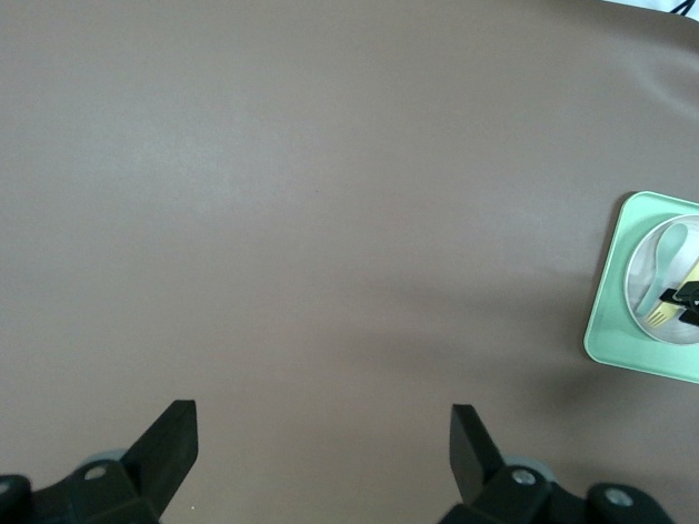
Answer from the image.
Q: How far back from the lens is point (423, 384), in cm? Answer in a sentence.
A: Point (423, 384) sits 65.1 cm from the camera.
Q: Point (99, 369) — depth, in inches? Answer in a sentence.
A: In camera coordinates, point (99, 369) has a depth of 24.4 in.
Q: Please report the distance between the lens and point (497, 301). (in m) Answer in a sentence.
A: From the lens, point (497, 301) is about 0.646 m away.
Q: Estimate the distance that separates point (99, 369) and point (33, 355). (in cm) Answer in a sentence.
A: The actual distance between point (99, 369) and point (33, 355) is close to 9.3 cm.
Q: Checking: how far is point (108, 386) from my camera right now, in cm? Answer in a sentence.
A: Seen from the camera, point (108, 386) lies at a depth of 62.3 cm.
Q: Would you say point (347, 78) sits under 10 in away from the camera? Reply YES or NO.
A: NO
